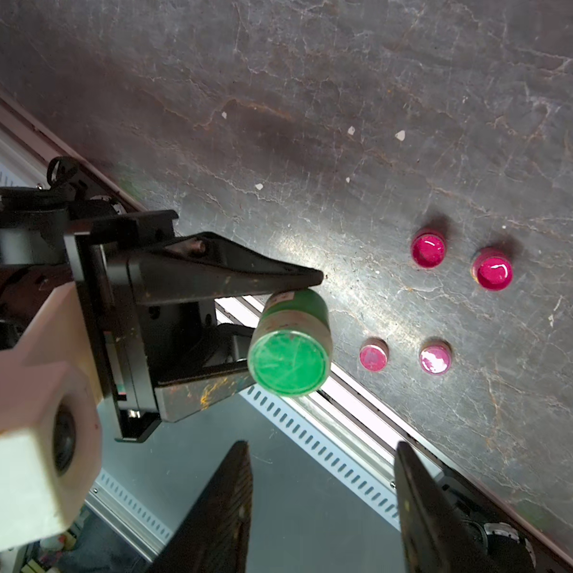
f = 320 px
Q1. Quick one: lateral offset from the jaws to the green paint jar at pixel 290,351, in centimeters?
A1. 1.4 cm left

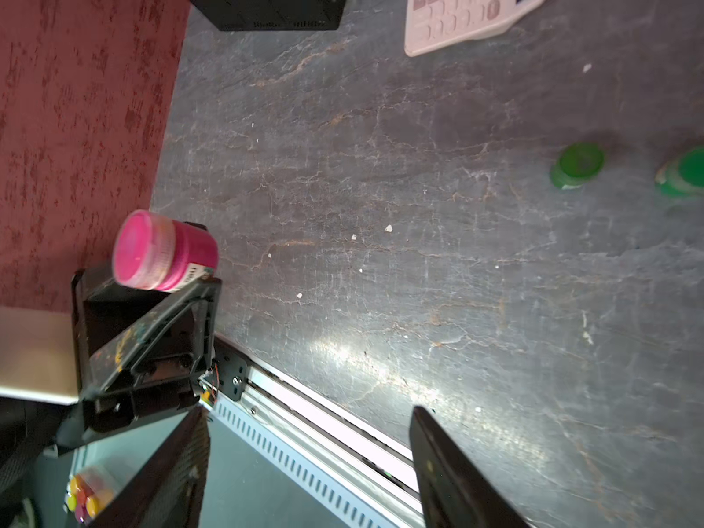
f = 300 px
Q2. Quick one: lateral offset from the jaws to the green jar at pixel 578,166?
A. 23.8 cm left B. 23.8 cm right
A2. B.

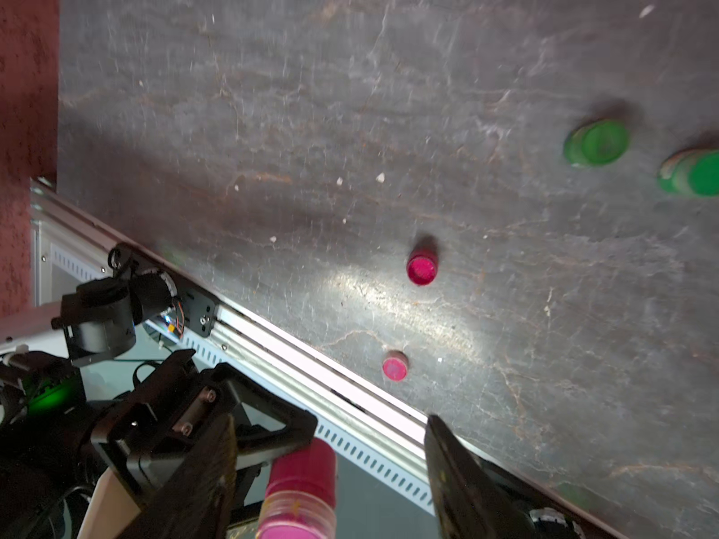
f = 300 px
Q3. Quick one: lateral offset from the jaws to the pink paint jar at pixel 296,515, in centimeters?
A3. 1.5 cm left

